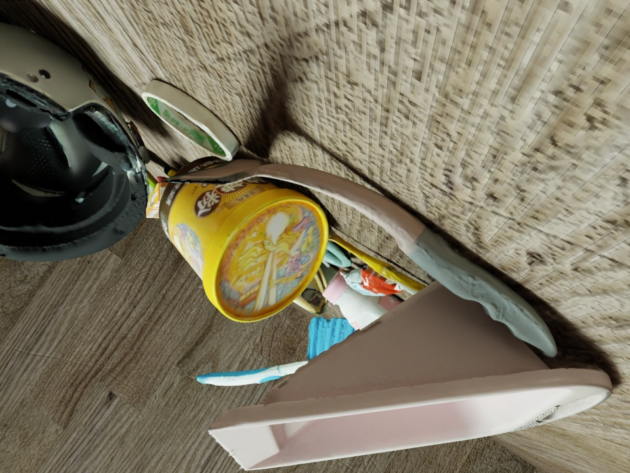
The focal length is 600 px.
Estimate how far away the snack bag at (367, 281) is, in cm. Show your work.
Edge pixels: (340, 271), (402, 291)
True size ≈ 6.6 cm
Size in the image = √((402 − 340)² + (291 − 271)²) = 65 px
Depth = focal length × true size ÷ size in the image = 600 × 6.6 ÷ 65 = 60.9 cm
